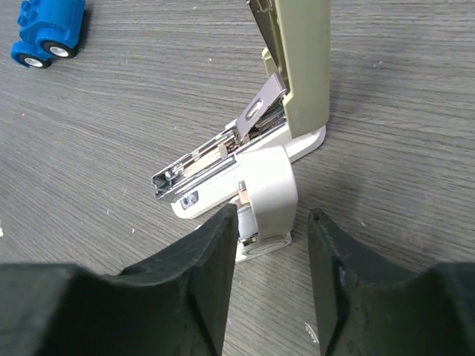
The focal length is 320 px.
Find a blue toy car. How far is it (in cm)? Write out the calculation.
Location: (52, 18)
Edge pixels: (21, 27), (78, 37)
Span in pixels = sqrt((78 - 21)^2 + (37 - 27)^2) = 58 px
Actual span: about 5.4 cm
Distance from the camera = focal length * actual span / span in pixels = 320 * 5.4 / 58 = 29.8 cm
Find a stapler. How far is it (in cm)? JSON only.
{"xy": [191, 193], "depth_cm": 18.5}
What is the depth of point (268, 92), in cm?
13.7
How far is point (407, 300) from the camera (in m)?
0.04
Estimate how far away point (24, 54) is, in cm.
31.8
